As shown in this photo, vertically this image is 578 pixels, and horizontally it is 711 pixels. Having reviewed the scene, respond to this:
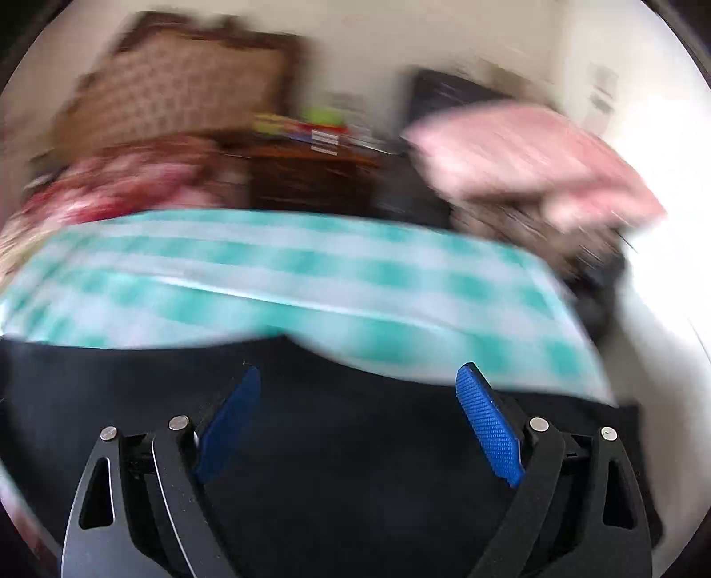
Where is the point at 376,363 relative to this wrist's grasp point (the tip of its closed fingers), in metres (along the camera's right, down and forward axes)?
(0.018, 0.027, 0.121)

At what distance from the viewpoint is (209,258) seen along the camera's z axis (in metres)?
0.353

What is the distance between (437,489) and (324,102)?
1.488 meters

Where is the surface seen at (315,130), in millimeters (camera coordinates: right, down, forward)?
(-175, -701, 1014)

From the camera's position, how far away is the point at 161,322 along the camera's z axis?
25.8 cm

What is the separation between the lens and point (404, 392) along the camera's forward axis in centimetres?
18.8

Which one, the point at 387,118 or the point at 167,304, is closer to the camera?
the point at 167,304

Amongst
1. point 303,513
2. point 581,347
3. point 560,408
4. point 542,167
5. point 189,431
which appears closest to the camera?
point 189,431

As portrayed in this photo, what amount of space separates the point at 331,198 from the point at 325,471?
1.003 m

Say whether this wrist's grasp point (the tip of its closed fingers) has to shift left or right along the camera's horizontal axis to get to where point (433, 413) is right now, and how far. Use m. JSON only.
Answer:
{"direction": "right", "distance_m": 0.054}

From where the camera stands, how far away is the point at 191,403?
17.8 cm

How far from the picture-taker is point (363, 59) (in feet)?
3.156

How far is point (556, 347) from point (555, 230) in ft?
1.632

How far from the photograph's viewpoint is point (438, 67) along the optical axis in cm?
93.2

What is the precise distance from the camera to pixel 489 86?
2.631ft

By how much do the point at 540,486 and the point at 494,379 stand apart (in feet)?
0.723

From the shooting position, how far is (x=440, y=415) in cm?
17.8

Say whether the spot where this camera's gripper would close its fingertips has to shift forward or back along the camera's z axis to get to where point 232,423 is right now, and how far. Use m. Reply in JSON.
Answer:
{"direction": "back", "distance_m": 0.047}

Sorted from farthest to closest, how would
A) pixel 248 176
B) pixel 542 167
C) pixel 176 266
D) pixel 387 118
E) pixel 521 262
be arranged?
pixel 387 118 > pixel 248 176 > pixel 542 167 > pixel 521 262 > pixel 176 266

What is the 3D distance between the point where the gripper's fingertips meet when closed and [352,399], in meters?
0.061

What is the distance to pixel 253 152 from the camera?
908 mm

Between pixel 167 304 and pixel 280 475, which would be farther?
pixel 167 304

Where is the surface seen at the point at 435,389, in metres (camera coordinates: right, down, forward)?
(0.059, 0.071, 0.192)

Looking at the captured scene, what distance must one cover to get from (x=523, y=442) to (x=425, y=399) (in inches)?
4.97

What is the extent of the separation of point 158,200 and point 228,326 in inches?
34.04

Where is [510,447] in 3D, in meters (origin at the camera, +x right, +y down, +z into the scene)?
(0.046, 0.046, 0.063)

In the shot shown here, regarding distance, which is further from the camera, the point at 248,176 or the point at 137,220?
the point at 248,176
